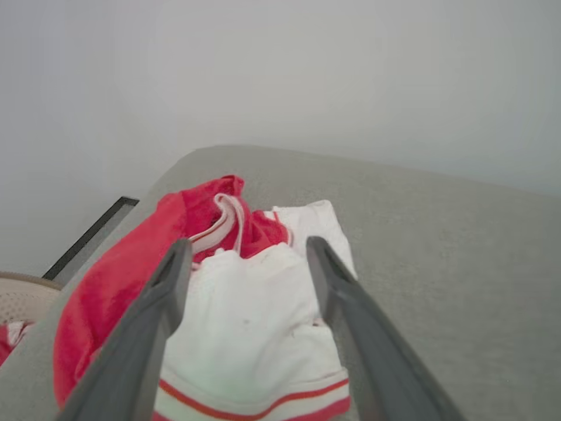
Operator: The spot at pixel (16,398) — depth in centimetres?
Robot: 19.2 centimeters
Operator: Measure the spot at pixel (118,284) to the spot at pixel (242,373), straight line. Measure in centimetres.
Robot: 10.1 centimeters
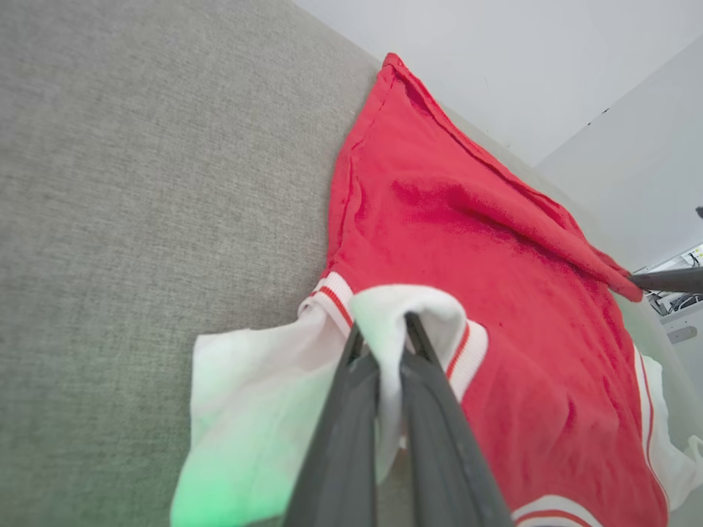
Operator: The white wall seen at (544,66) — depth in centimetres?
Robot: 57.6 centimeters
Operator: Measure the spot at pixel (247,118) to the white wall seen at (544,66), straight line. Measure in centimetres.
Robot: 60.1 centimeters
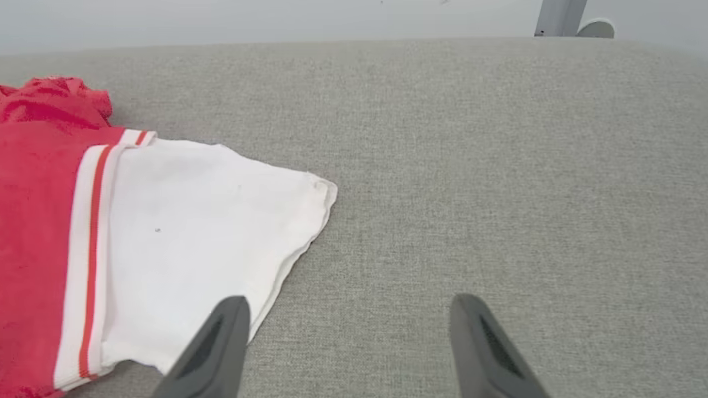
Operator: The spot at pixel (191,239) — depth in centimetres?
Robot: 24.8 centimeters
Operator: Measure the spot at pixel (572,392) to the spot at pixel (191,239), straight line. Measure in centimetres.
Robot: 19.0 centimeters
